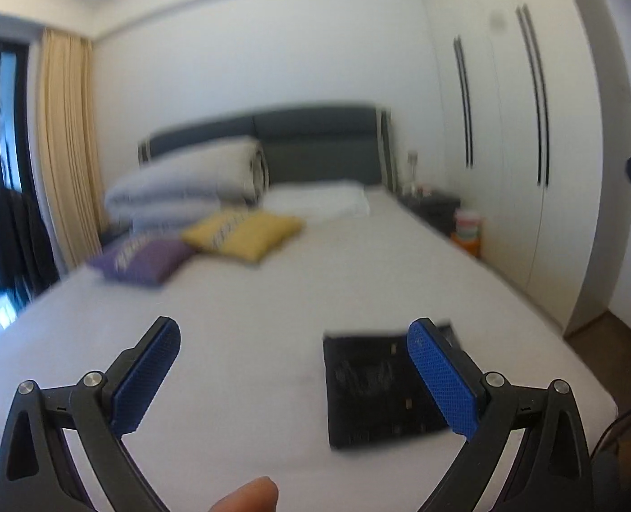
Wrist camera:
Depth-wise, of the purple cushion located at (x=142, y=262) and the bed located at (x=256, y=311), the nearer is the bed.
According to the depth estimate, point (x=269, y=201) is 169 centimetres from the camera.
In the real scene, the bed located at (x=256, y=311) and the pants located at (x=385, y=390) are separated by 42 centimetres, point to point.
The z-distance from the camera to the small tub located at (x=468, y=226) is 173 centimetres.
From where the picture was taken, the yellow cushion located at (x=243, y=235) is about 106 centimetres away.
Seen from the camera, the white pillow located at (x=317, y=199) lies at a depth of 169 centimetres.
